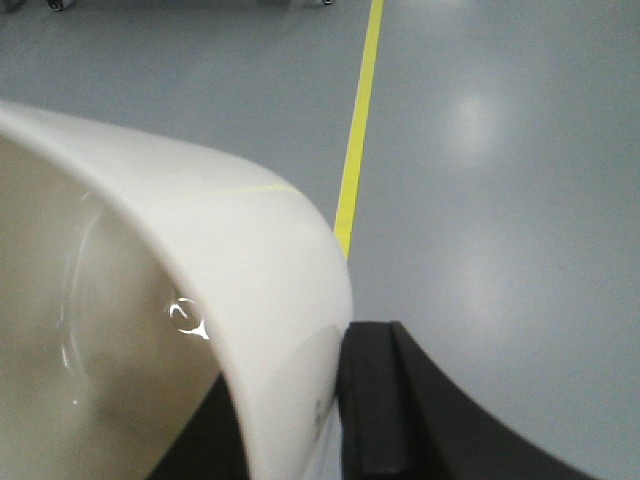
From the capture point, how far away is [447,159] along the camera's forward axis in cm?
159.0

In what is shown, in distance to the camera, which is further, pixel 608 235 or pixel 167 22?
pixel 167 22

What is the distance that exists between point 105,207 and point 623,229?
4.799ft

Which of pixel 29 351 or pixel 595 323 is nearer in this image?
pixel 29 351

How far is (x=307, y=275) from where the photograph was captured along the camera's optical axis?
0.116 metres

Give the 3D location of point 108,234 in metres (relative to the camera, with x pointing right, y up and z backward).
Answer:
(-0.075, -0.004, -0.174)

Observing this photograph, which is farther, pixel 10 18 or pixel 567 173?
pixel 10 18

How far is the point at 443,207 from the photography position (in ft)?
4.773

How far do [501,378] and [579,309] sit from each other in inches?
10.80

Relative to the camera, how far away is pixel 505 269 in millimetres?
1288

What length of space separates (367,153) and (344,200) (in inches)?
8.83

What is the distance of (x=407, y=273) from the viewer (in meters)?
1.308

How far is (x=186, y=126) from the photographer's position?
184.7 centimetres

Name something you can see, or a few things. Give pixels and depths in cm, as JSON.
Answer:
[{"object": "white bin", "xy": [201, 251], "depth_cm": 8.8}]

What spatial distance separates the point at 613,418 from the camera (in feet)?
3.366

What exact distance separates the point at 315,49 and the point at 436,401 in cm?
217.9

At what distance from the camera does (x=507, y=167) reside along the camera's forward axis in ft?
5.055

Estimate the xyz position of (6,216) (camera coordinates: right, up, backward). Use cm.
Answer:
(-9.9, 0.2, -15.7)
